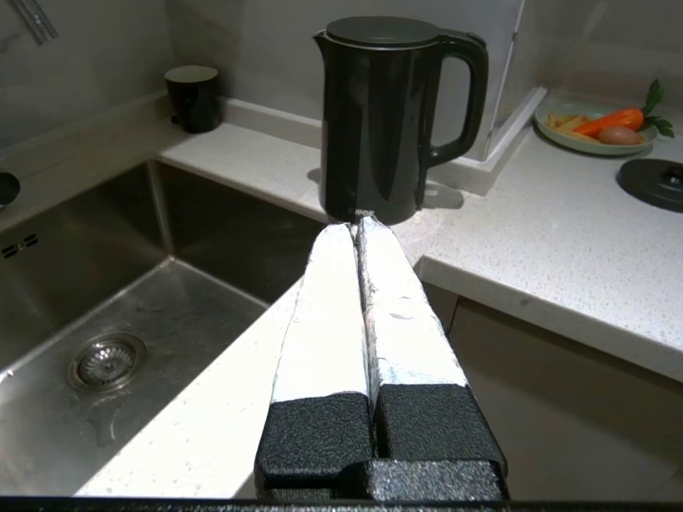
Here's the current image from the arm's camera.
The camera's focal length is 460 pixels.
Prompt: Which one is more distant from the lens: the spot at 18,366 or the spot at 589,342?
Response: the spot at 18,366

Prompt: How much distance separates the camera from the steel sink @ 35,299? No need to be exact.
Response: 62 centimeters

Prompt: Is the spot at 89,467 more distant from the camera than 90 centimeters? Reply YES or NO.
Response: NO

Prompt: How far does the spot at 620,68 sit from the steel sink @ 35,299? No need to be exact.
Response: 105 centimeters

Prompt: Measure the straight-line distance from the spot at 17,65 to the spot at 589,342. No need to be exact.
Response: 80 centimeters

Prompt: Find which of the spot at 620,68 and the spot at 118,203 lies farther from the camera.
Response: the spot at 620,68

